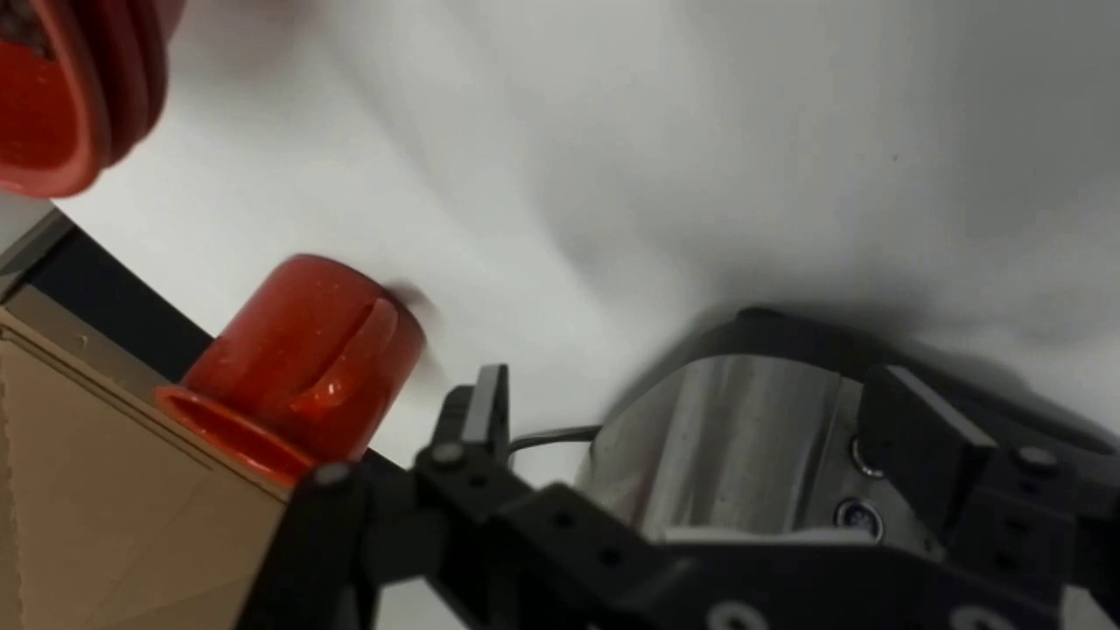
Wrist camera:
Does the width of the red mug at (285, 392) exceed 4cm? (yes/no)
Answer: Yes.
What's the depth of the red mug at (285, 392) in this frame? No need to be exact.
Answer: It's 25cm away.
